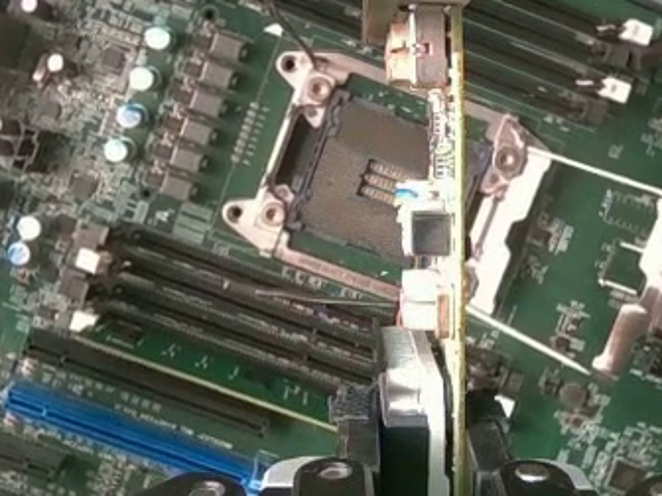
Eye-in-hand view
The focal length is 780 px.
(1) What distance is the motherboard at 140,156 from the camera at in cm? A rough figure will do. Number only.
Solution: 28
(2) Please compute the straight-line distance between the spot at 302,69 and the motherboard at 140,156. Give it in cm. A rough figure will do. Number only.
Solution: 6
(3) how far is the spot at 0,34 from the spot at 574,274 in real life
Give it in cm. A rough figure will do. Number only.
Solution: 21
